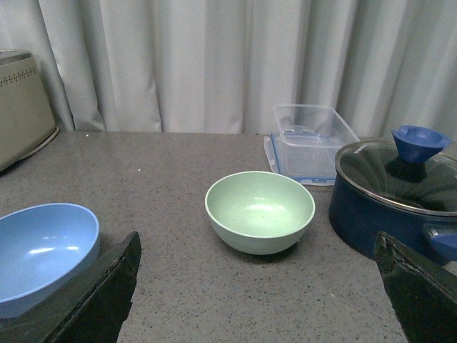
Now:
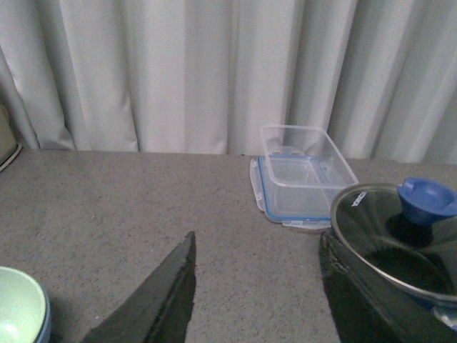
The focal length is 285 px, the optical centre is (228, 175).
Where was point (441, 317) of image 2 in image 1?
[430, 232]
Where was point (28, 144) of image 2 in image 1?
[65, 126]
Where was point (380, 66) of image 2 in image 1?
[383, 46]
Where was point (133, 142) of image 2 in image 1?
[158, 123]
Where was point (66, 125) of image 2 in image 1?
[98, 108]
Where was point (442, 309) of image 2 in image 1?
[431, 225]
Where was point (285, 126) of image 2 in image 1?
[295, 105]
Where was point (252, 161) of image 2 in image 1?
[265, 137]
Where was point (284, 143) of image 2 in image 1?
[295, 123]
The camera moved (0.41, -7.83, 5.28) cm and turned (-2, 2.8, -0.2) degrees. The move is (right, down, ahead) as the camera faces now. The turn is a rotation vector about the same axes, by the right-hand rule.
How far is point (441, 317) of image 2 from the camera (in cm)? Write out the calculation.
In image 1: (430, 232)
Lens distortion: small
Corrected for the turn = (430, 232) rotated by (2, -2.8, 0.2) degrees = (408, 221)
Shift in y = 221 − 317 = -96 px
Pixels from centre = 221 − 175 = 46 px
Depth = (focal length × move down − pixels from centre × move ahead) ÷ shift = (285 × (-7.83) − 46 × 5.28) ÷ (-96) = (-2231.55 − 242.88) ÷ (-96) = -2474.43 ÷ (-96) = 25.8 cm
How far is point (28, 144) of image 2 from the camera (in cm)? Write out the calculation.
In image 1: (65, 126)
Lens distortion: small
Corrected for the turn = (65, 126) rotated by (2, -2.8, 0.2) degrees = (45, 113)
Shift in y = 113 − 144 = -31 px
Pixels from centre = 113 − 175 = -62 px
Depth = (focal length × move down − pixels from centre × move ahead) ÷ shift = (285 × (-7.83) − (-62) × 5.28) ÷ (-31) = (-2231.55 − (-327.36)) ÷ (-31) = -1904.19 ÷ (-31) = 61.4 cm
